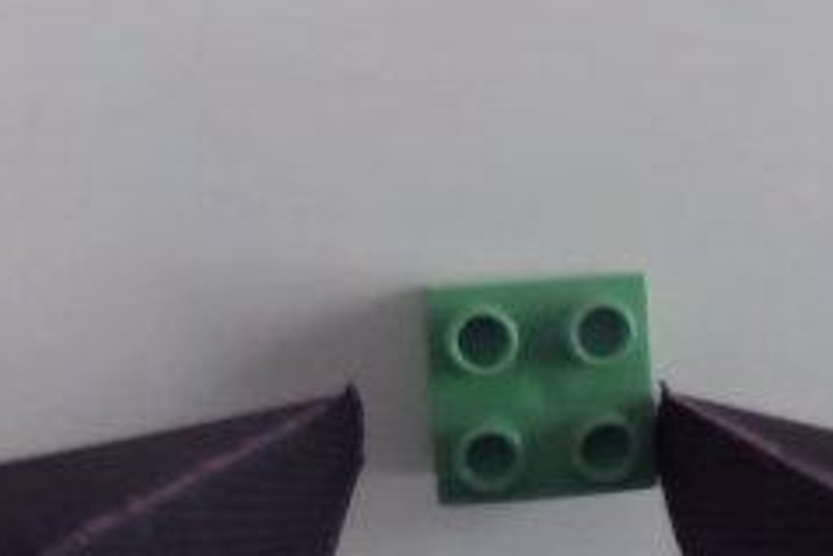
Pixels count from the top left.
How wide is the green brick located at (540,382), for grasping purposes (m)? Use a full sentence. From the image, the width of the green brick located at (540,382) is estimated at 0.029 metres.
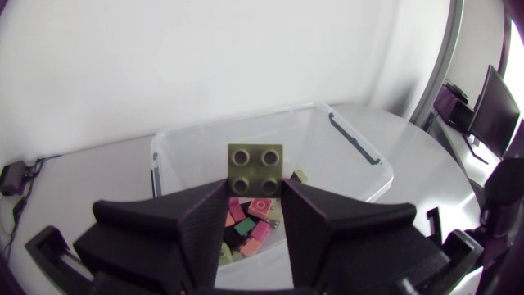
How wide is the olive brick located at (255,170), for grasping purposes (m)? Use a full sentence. From the image, the width of the olive brick located at (255,170) is estimated at 0.030 metres.
